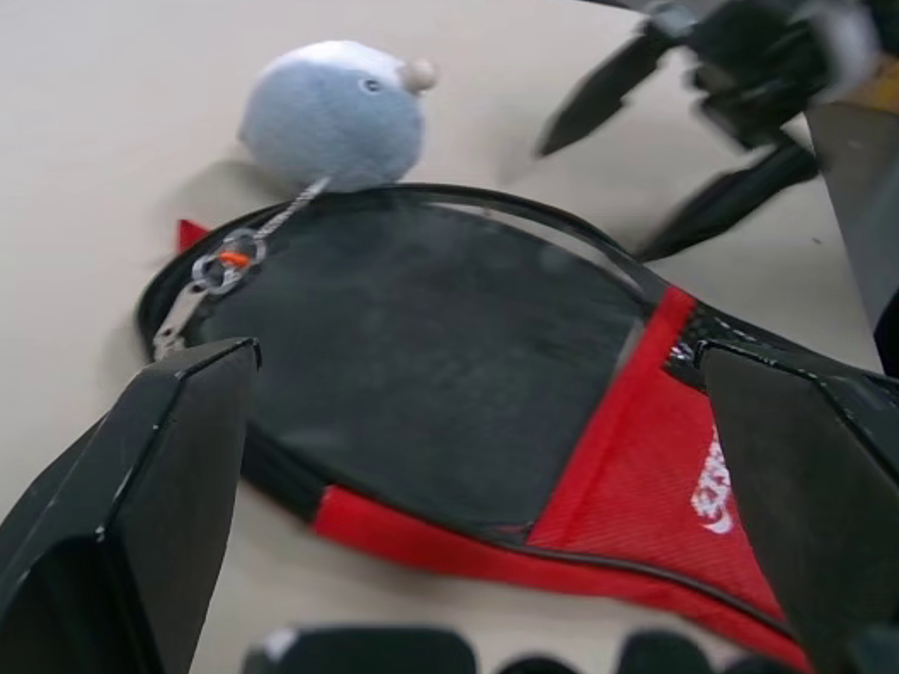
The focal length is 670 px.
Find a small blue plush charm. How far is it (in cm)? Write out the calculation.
Location: (332, 113)
Endpoints: (251, 95), (421, 138)
Size in pixels = sqrt((421 - 251)^2 + (138 - 95)^2) = 175 px
Physical size: about 7.5 cm
Depth = focal length * physical size / size in pixels = 670 * 7.5 / 175 = 28.7 cm
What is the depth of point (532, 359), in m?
0.233
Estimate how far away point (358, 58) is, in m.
0.279
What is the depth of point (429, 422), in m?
0.208
